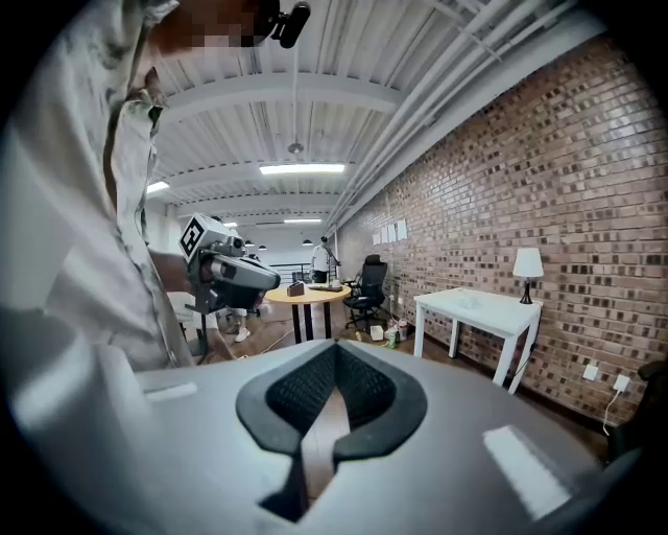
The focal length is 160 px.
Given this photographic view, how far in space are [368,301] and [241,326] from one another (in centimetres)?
201.6

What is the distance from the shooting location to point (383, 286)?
9.669ft

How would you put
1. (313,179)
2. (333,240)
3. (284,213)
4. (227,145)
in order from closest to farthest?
(227,145)
(313,179)
(284,213)
(333,240)

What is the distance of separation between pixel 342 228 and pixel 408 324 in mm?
4023

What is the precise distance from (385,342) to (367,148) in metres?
3.016

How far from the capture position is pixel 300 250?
516.2 cm

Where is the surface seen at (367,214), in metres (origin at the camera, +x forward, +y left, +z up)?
(3.429, -0.701, 1.132)

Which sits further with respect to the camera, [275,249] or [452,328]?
[275,249]

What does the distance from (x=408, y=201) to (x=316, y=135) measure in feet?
5.488

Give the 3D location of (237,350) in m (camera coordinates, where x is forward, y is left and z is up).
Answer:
(1.687, 1.280, -1.104)

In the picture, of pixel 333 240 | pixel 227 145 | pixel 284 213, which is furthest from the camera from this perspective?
pixel 333 240

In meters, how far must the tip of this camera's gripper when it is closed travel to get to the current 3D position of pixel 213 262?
0.208

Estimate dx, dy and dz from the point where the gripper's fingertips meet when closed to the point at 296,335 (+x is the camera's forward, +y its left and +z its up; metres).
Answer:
(1.787, 0.506, -0.862)

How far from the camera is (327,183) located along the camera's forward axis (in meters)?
3.678

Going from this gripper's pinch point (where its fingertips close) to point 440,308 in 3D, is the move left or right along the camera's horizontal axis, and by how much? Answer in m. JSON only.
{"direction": "right", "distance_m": 0.695}

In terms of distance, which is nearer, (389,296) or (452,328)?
(452,328)

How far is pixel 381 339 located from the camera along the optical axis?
1.906m

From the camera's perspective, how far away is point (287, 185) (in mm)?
3615

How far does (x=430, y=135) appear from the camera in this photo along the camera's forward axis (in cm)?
137.6

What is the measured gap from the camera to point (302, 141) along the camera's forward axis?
207.6cm

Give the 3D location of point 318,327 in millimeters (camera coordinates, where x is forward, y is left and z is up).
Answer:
(2451, 292, -1021)

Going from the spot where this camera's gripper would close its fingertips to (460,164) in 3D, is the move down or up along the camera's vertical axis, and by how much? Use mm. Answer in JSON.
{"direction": "up", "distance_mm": 1019}

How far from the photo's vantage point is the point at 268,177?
8.627ft

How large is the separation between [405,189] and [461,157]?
0.984 metres

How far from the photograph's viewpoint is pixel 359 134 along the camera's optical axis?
6.433ft

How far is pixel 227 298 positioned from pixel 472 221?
1.729 m
